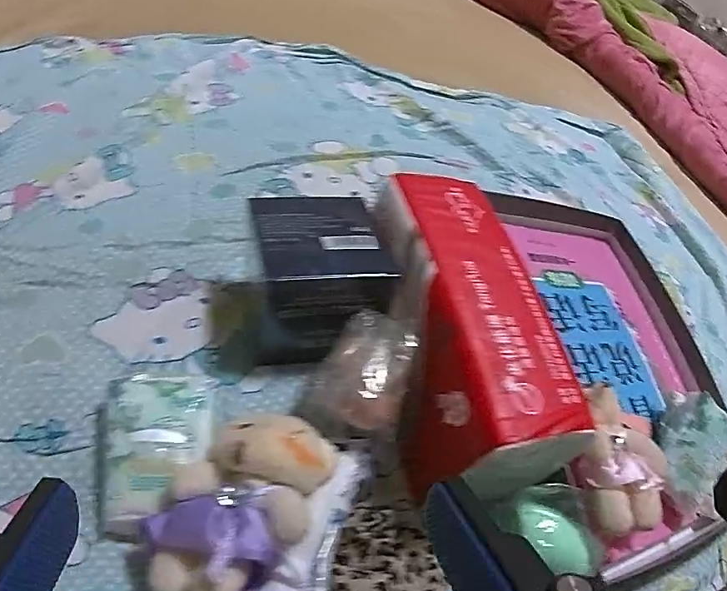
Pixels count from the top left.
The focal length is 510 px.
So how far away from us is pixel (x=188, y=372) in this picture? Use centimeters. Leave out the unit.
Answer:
27.2
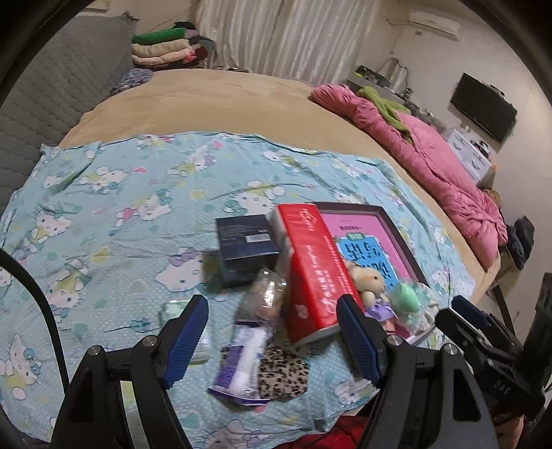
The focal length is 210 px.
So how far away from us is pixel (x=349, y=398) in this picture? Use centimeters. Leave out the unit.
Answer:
23.2
